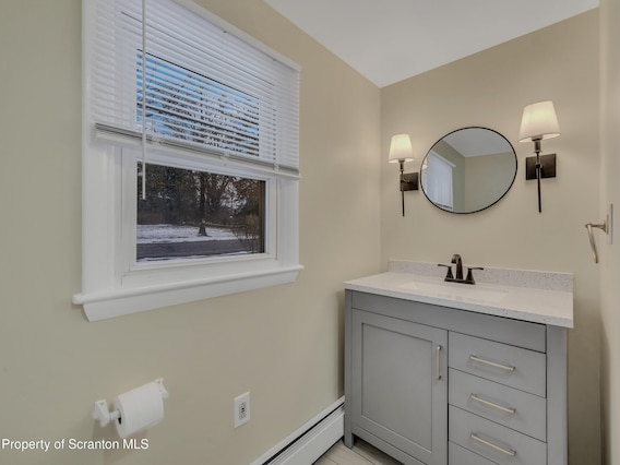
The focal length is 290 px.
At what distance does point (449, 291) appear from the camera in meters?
1.49

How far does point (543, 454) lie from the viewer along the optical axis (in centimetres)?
111

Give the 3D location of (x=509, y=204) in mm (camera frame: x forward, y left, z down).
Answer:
(1696, -1151, -160)

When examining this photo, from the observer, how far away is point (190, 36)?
1112 millimetres

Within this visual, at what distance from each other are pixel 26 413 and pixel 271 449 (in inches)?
40.0

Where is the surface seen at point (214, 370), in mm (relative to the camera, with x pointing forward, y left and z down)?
(1191, 392, 566)

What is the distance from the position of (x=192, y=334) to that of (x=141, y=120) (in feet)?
2.61

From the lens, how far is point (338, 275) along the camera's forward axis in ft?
6.06

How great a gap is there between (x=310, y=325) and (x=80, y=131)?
4.36 ft

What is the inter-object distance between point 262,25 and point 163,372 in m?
1.55

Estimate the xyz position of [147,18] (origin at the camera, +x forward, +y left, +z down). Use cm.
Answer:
(100, 56, -74)

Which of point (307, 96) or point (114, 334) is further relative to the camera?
point (307, 96)

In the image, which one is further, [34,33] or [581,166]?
[581,166]

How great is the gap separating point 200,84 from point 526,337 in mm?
1633

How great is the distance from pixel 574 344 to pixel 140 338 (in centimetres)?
199

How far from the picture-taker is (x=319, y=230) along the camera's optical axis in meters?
1.70

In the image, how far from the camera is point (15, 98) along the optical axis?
0.76 metres

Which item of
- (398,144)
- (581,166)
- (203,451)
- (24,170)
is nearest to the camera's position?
(24,170)

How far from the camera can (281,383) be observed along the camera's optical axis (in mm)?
1468

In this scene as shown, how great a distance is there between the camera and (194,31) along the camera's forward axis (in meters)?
1.13

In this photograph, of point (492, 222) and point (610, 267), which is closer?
point (610, 267)

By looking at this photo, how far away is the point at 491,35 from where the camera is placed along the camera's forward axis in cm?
164

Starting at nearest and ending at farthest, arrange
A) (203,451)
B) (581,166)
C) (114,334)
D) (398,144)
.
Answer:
1. (114,334)
2. (203,451)
3. (581,166)
4. (398,144)
